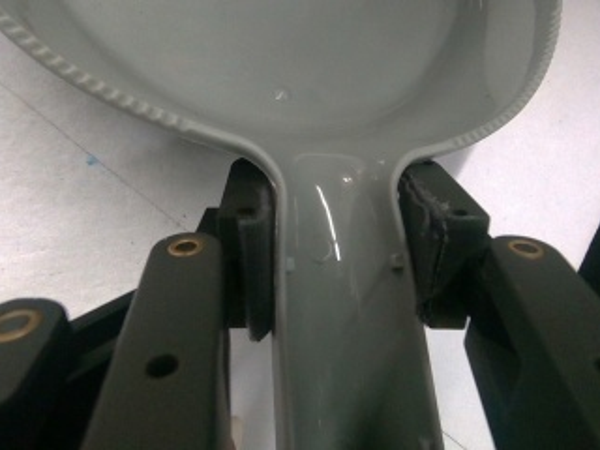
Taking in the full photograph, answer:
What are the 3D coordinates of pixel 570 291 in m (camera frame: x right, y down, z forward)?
(0.045, 0.011, 0.066)

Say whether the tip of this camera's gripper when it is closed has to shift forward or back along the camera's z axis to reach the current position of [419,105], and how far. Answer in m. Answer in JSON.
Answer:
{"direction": "forward", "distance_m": 0.021}

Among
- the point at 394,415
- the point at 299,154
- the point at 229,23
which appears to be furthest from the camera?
the point at 229,23

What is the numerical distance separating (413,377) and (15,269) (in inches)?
3.91

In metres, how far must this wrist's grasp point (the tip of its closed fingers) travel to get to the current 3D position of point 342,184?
0.013

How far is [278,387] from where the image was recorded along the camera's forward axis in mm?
81

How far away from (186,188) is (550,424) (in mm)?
101

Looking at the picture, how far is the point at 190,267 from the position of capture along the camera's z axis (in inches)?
2.86

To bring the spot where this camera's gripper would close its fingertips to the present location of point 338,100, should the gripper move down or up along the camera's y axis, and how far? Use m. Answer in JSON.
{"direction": "up", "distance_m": 0.035}

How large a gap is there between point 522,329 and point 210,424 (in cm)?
4.7

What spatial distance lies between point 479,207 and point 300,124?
60mm

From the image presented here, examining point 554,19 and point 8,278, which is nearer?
point 8,278

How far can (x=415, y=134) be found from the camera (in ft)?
0.376

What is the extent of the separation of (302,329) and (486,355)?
3.5 cm

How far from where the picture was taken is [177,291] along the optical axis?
0.066m

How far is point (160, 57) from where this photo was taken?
112 millimetres

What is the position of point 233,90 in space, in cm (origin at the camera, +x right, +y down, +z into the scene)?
(-1.9, -3.9, 11.9)

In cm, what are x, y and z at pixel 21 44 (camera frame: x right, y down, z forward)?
(-5.5, -3.6, 8.0)

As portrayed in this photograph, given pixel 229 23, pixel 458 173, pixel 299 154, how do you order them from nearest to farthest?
pixel 299 154 → pixel 229 23 → pixel 458 173

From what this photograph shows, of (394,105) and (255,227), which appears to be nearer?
(255,227)

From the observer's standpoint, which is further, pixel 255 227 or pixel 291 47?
pixel 291 47

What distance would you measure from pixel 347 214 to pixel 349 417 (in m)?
0.042

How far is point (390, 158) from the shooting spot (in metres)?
0.100

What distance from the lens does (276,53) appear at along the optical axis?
12.5 centimetres

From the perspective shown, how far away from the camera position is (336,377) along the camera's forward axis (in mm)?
78

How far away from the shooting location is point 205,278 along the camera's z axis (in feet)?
0.228

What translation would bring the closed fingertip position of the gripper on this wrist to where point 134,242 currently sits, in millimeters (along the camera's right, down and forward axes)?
(-52, 10, 6)
